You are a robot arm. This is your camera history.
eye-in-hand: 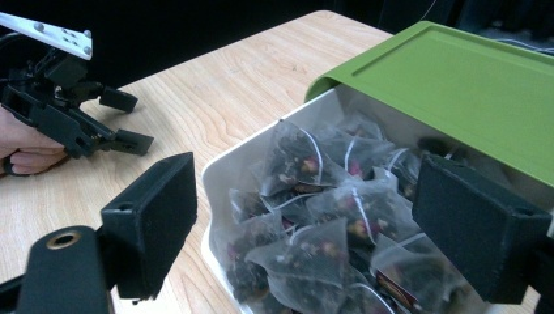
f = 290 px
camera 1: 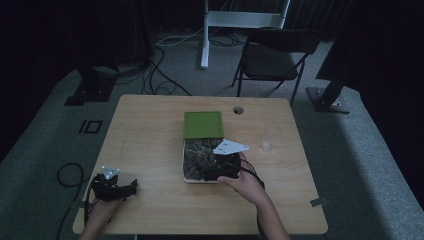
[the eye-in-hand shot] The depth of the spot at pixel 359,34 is fifty centimetres.
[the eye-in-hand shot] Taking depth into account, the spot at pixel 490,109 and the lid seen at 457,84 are three centimetres apart.
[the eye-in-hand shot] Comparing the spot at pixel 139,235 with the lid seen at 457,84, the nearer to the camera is the spot at pixel 139,235.
